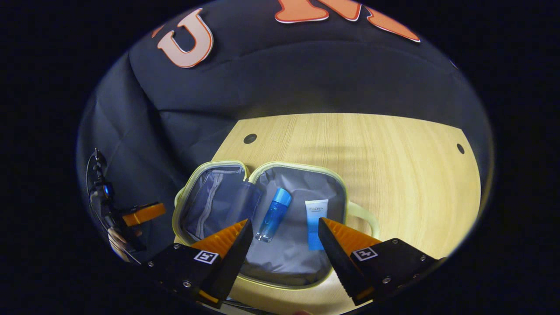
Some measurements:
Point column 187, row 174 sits seventy-two centimetres from the camera.
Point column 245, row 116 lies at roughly fifty-seven centimetres from the camera.
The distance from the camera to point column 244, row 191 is twenty-nine centimetres.
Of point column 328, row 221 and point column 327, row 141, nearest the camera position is point column 328, row 221.
